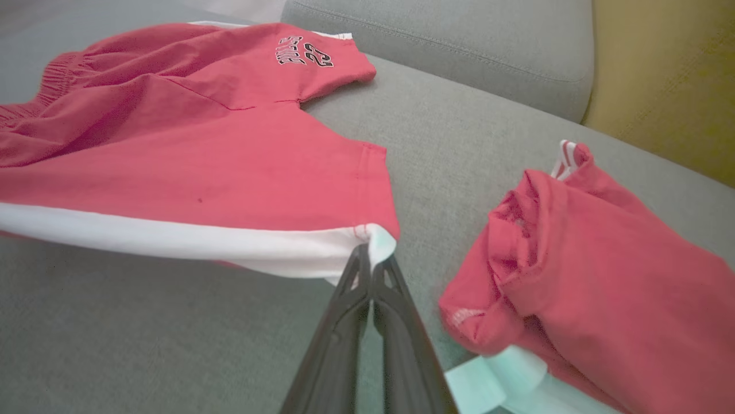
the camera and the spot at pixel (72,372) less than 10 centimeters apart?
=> no
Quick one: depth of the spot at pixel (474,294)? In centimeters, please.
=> ~16.7 centimeters
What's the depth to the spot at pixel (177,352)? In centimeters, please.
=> ~16.5 centimeters
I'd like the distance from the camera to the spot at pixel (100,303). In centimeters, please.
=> ~17.6 centimeters
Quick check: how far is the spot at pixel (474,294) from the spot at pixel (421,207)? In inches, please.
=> ~3.1 inches
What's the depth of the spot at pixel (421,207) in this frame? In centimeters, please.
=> ~22.0 centimeters
